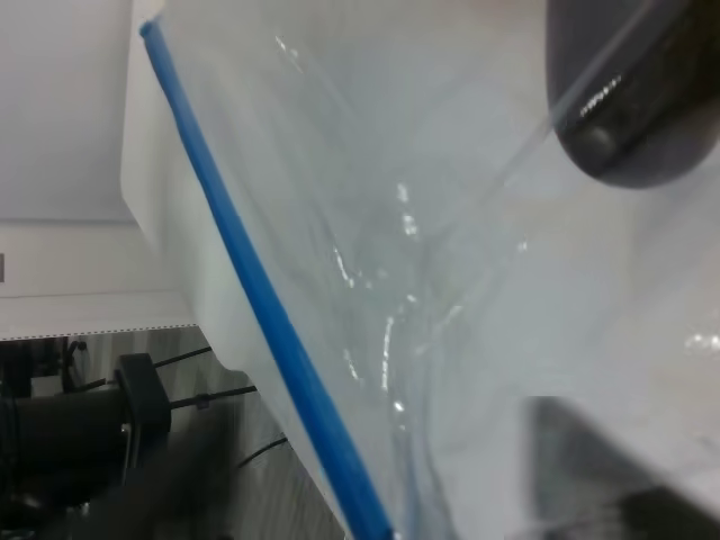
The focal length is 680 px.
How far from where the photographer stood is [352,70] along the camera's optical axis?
1.286ft

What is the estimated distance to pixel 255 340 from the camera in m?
0.512

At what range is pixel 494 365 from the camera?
0.975ft

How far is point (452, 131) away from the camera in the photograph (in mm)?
324

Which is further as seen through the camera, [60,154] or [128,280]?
[128,280]

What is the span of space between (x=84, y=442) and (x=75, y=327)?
1118mm

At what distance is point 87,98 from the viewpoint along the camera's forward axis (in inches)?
35.23

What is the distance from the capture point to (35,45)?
834 millimetres

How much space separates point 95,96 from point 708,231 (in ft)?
2.767

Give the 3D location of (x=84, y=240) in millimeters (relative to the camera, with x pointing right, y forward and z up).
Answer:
(-606, 1521, 76)

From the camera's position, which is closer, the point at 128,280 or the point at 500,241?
the point at 500,241

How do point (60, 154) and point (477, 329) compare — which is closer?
point (477, 329)

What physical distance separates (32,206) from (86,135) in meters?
0.136

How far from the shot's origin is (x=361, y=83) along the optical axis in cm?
38.5

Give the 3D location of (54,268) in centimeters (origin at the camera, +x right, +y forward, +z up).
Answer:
(-67.4, 152.2, 1.4)

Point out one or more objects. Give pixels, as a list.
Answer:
- blue strip [260,304]

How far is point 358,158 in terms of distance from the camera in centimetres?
38.8

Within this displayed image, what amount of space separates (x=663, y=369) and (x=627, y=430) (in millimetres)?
26
